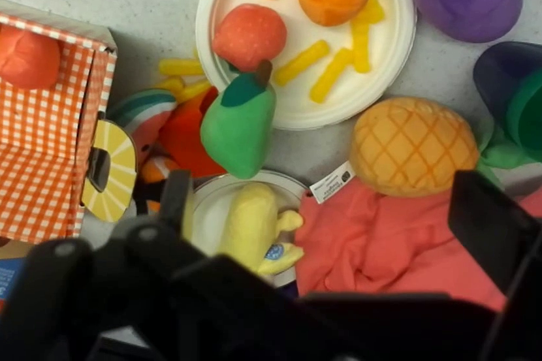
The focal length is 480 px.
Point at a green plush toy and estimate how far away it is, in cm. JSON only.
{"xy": [236, 130], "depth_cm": 35.6}
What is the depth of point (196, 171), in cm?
41.9
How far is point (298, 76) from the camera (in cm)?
41.5
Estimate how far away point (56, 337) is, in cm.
8.4
